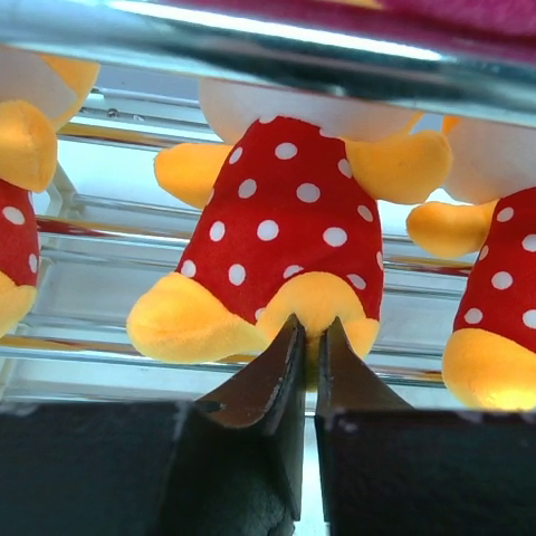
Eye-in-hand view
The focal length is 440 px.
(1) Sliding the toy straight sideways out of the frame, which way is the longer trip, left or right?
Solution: right
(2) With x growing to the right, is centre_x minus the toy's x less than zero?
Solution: no
